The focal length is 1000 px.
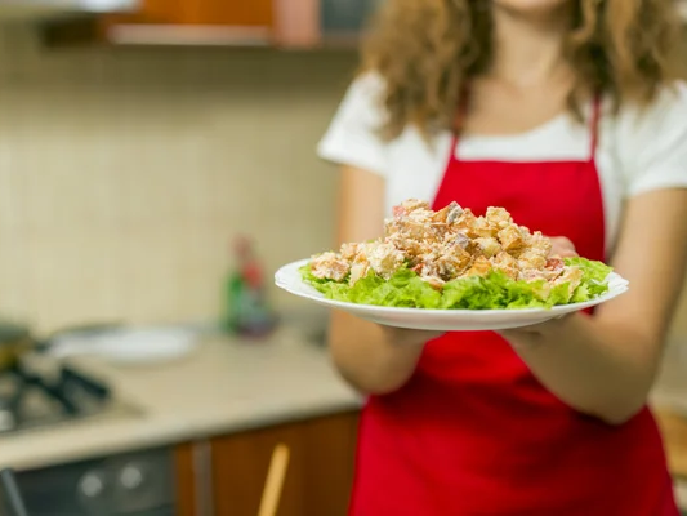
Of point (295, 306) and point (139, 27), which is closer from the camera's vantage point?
point (139, 27)

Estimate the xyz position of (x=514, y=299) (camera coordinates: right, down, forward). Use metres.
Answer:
(0.14, 0.03, 0.79)

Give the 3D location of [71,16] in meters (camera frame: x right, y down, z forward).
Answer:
(-0.51, -0.45, 1.88)

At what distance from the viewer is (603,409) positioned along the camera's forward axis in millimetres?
1145

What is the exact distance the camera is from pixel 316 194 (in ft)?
8.28

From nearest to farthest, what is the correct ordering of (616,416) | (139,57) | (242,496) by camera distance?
(616,416) < (242,496) < (139,57)

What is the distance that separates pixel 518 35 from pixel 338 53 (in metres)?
1.24

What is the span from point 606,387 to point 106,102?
1460mm

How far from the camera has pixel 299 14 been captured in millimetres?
2080

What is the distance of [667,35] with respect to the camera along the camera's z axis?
1.28m

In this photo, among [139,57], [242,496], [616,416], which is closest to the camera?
[616,416]

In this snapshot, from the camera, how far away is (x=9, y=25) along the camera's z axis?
82.3 inches

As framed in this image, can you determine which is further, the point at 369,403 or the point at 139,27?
the point at 139,27

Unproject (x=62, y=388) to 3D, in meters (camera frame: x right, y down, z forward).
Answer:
(-0.52, 0.24, 1.84)

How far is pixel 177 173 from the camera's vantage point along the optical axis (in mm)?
2320

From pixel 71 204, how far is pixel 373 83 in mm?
1021

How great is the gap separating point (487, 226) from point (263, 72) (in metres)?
1.62

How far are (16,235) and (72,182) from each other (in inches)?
6.6

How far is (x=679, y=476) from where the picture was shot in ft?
5.39

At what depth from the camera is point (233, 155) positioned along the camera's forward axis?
94.0 inches

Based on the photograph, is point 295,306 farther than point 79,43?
Yes

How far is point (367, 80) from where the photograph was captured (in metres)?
1.41

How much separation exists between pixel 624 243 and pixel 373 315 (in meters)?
0.49
